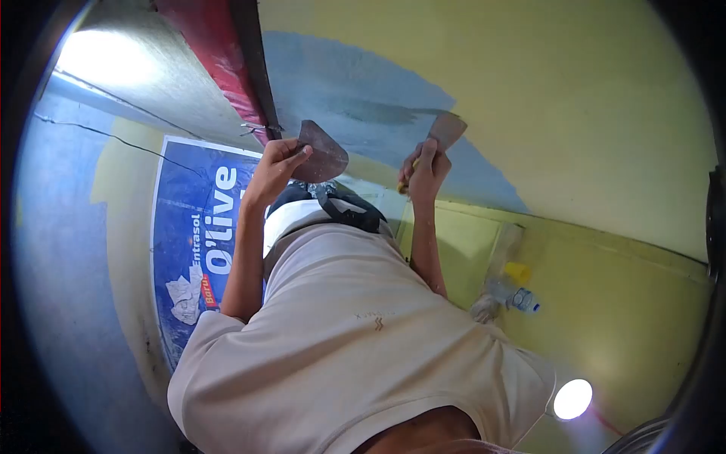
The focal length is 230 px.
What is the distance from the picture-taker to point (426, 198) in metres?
0.40

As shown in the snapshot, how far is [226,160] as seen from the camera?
1.64 meters

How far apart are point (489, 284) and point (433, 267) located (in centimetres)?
75.9

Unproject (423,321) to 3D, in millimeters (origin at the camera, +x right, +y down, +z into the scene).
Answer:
(52, 97, 216)

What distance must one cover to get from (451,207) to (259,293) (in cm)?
141.4

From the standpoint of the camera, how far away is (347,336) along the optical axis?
0.595 feet

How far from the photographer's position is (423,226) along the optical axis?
408mm

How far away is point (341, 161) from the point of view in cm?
38.7

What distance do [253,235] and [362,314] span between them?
22.9 cm

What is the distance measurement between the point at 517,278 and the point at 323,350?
107.7 cm

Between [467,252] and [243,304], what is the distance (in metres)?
1.30

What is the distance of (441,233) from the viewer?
5.171 feet

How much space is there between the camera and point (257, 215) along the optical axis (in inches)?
12.94

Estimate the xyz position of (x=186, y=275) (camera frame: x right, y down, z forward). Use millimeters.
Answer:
(-1829, 500, 1722)

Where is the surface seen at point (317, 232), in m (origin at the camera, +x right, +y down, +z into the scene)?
(-0.088, 0.012, 0.372)

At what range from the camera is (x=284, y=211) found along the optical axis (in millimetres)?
465

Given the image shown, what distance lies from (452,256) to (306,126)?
137.2 cm

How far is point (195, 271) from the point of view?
175.6 centimetres
